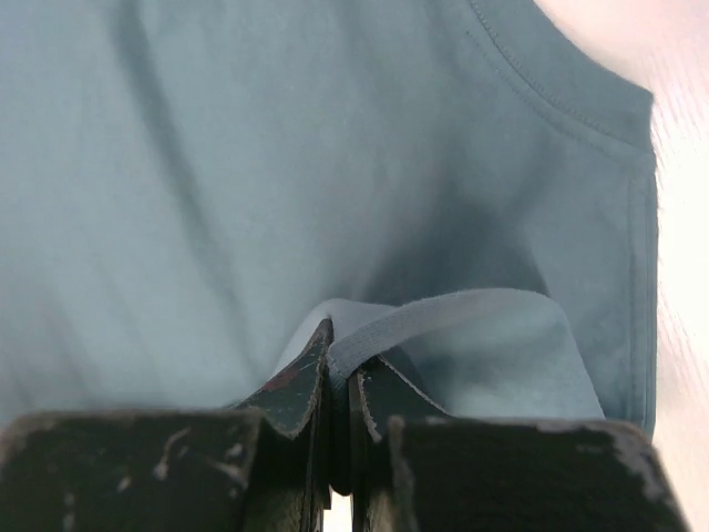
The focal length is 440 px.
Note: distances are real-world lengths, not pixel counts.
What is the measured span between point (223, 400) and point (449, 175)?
0.223m

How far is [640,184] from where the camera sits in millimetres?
178

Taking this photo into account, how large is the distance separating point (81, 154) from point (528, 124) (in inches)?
11.87

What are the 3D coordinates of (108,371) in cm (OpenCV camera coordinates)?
(-20.8, 8.6, 36.4)

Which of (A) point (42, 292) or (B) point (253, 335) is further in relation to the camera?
(A) point (42, 292)

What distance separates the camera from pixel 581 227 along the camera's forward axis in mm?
192

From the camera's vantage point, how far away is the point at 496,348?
21.0cm

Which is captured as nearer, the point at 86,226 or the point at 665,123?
the point at 665,123

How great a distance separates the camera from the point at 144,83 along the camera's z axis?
0.891 ft

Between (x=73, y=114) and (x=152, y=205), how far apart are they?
0.299 feet

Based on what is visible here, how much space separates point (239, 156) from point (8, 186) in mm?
244

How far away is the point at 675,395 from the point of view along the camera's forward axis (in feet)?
0.633

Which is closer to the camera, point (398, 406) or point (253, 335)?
point (398, 406)

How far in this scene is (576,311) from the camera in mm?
199

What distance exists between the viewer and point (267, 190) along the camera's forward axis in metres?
0.252

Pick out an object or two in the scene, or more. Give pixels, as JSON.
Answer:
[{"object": "shirt", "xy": [443, 315]}]

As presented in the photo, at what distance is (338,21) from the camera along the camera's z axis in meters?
0.212

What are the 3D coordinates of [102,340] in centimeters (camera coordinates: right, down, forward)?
(-20.9, 5.9, 35.6)
